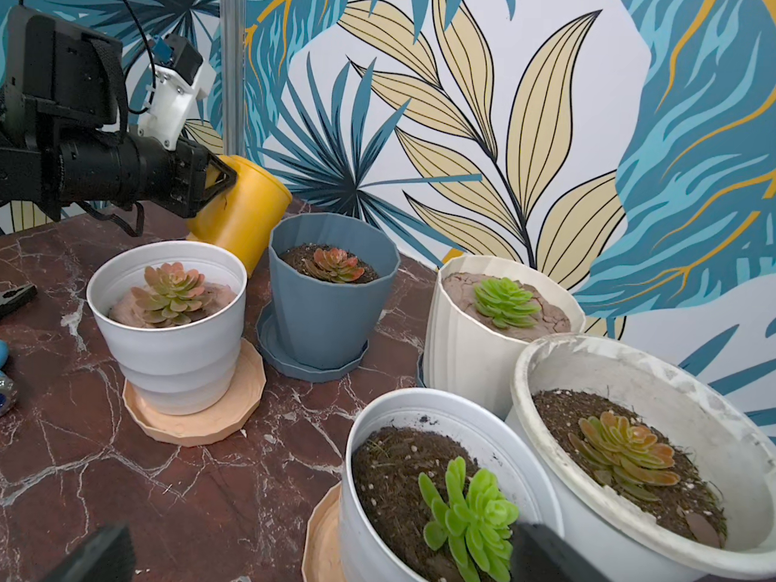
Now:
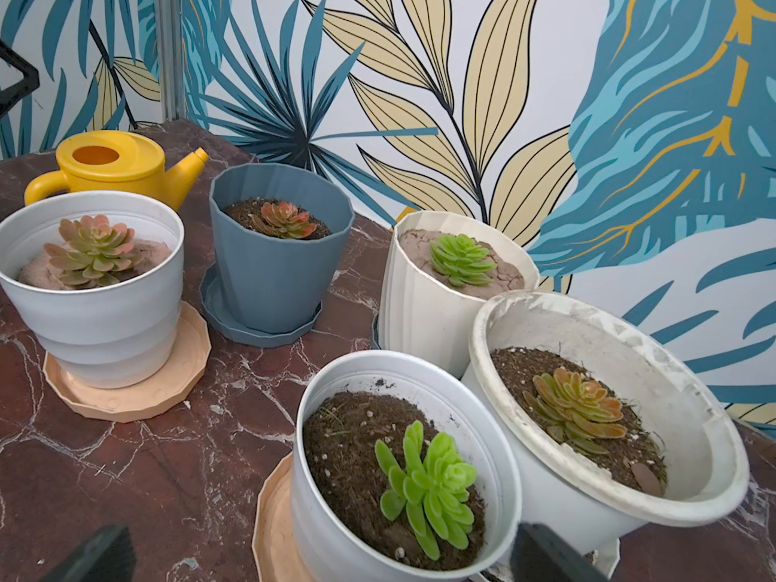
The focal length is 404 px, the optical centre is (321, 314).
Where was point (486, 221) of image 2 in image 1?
[532, 262]
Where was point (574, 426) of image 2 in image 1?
[622, 471]
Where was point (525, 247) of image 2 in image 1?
[573, 289]
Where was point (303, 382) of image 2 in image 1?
[350, 416]
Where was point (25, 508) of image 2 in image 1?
[105, 519]
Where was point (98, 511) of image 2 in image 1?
[165, 526]
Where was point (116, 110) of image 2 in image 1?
hidden
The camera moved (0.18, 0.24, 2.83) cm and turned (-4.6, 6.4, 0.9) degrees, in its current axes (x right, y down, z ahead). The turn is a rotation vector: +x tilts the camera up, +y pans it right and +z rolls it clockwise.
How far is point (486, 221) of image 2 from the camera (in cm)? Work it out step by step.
Same point in image 1: (532, 262)
Lens distortion: small
Without the rotation = (532, 262) rotated by (4.6, -6.4, -0.9) degrees = (479, 229)
Parallax in y = 229 - 221 = 8 px, too small to triangulate
Depth by eye ≈ 57.6 cm
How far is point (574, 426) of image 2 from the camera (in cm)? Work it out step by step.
Same point in image 1: (622, 471)
Lens distortion: small, but non-square pixels can throw off triangulation
Depth by eye ≈ 27.0 cm
